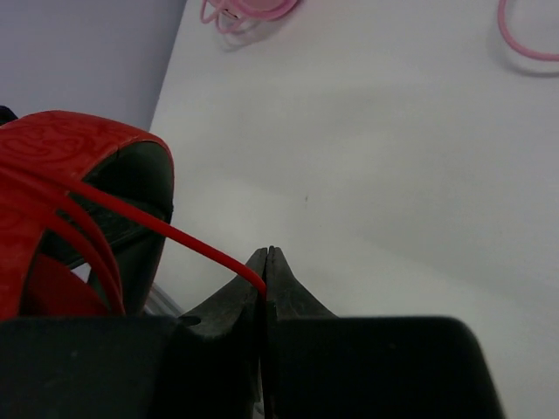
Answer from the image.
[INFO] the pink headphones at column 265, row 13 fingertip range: 13.9 inches
